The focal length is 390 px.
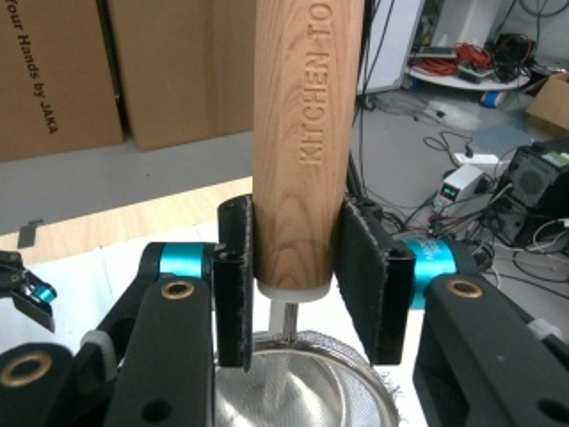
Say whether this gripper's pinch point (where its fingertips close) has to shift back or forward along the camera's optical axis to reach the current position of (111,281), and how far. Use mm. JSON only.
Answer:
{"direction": "forward", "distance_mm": 337}

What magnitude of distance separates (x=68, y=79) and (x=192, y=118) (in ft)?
1.83

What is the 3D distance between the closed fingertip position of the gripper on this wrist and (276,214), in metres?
0.02

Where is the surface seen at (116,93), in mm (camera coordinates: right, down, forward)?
(-785, -561, 1744)

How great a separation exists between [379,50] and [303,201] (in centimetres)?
250.7

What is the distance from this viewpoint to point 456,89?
2.77 metres

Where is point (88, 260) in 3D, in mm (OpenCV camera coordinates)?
(-249, 60, 470)

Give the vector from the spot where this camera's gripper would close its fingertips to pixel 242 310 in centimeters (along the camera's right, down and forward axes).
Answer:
(-0.9, 1.3, -3.6)

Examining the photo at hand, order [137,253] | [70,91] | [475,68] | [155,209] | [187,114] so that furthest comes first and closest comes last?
1. [475,68]
2. [187,114]
3. [70,91]
4. [155,209]
5. [137,253]

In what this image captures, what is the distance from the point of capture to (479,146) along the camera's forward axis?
2.19 metres

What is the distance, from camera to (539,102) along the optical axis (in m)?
2.31

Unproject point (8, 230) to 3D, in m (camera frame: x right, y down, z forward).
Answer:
(-1.039, 0.064, 1.370)

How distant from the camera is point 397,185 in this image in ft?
6.04

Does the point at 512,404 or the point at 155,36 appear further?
the point at 155,36

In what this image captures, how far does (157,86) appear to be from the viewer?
167.1 centimetres

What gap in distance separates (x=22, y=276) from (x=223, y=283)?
11.46 inches

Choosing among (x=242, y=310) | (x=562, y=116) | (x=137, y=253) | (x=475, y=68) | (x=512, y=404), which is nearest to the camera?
(x=512, y=404)

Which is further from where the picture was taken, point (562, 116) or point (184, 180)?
point (562, 116)

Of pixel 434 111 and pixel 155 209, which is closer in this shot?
pixel 155 209

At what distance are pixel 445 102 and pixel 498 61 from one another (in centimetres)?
50.6

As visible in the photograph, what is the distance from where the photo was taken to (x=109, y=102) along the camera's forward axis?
5.565 ft

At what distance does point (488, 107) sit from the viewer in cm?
259.8

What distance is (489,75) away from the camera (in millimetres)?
2608

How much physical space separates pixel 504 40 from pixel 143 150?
8.577 ft

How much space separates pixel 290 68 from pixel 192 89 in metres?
1.81

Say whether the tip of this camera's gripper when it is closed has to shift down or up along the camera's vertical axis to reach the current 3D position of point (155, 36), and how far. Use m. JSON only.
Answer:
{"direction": "up", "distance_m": 0.730}

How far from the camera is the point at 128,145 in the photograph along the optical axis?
6.119 feet
